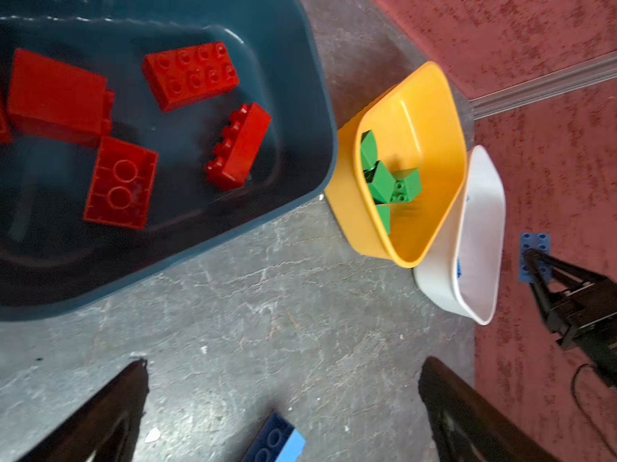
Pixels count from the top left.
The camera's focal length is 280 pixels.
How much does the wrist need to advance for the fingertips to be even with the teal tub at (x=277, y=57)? 0.213 m
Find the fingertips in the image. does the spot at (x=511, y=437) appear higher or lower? lower
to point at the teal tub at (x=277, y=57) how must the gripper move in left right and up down left 0.002 m and up 0.095 m
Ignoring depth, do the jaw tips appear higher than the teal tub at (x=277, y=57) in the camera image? no
